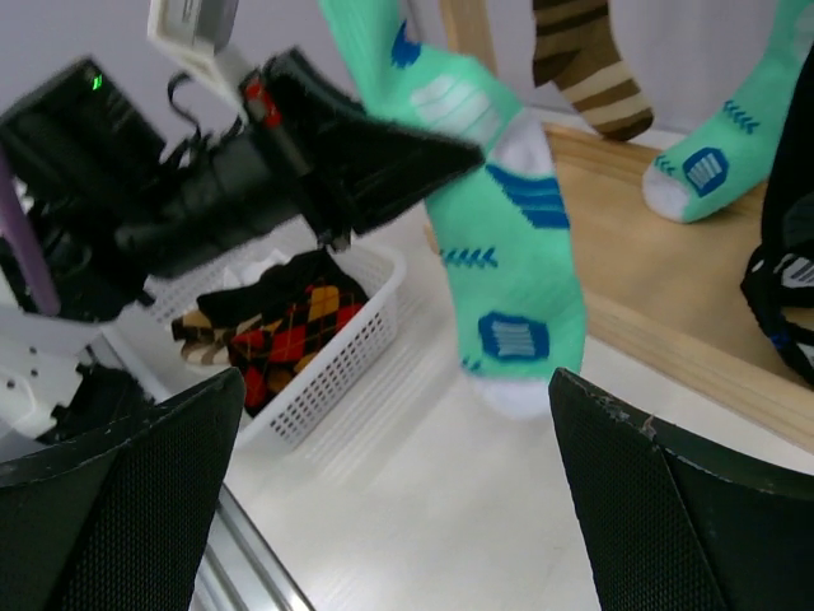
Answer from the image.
- Tell me the gap between the fingertips and the white basket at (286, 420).
[1] 583 millimetres
[2] 352 millimetres
- 2
